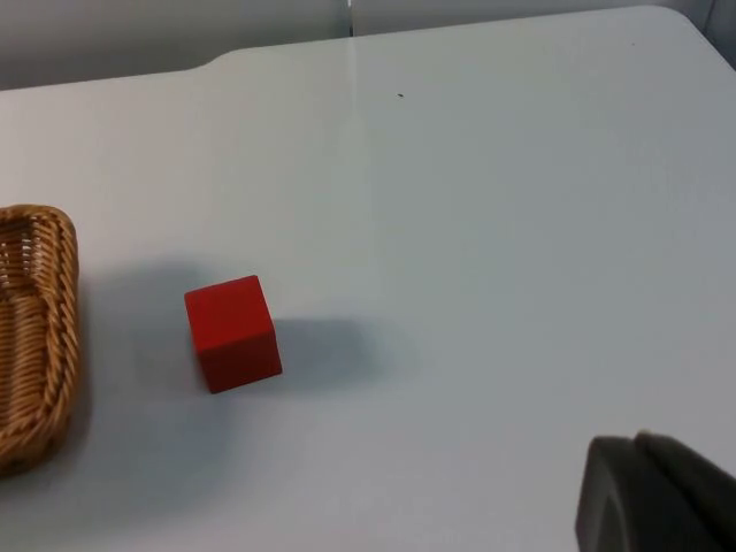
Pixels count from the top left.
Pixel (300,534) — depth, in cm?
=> about 39.9 cm
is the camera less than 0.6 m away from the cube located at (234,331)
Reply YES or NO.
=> YES
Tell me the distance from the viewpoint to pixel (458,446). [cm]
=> about 43.1 cm
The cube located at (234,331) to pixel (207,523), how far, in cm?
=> about 11.3 cm
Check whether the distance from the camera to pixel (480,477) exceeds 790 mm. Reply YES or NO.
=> NO
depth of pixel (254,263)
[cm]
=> about 54.1 cm
